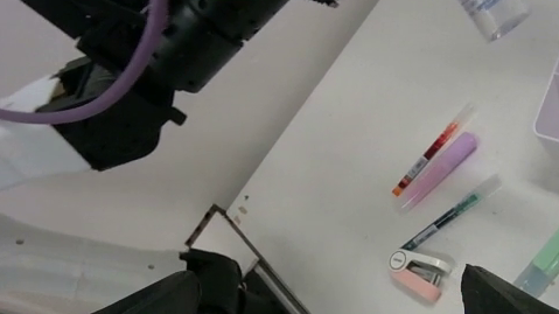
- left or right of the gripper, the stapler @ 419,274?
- right
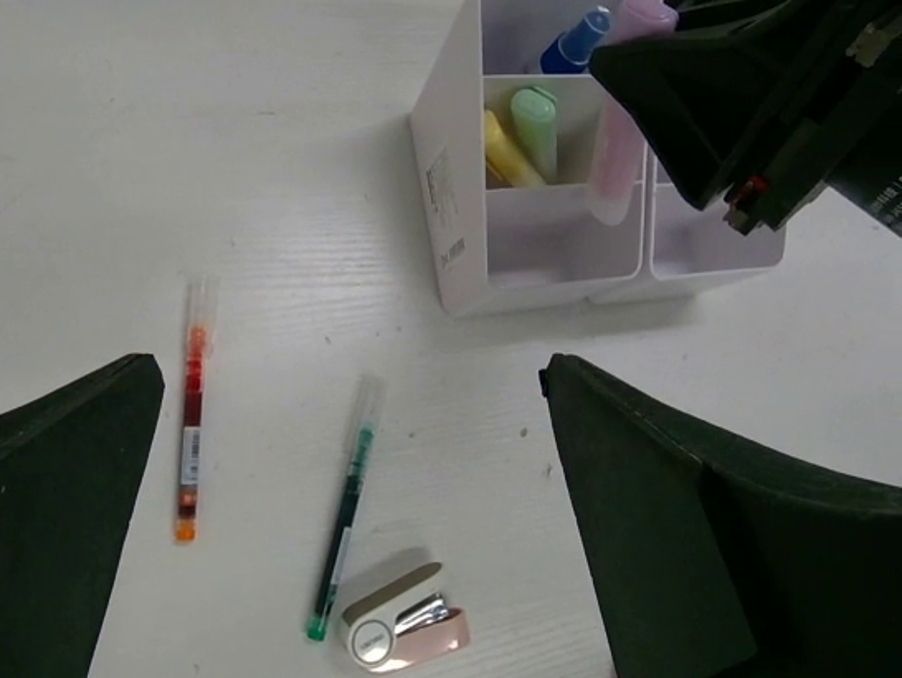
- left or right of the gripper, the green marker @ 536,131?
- right
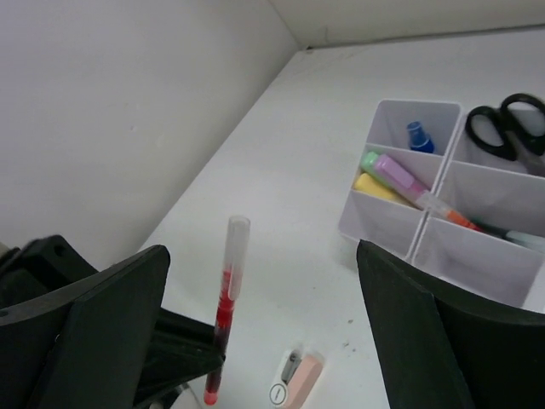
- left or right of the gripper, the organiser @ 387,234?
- right
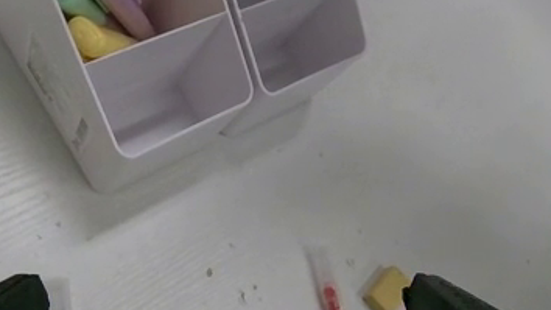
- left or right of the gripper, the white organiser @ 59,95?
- left
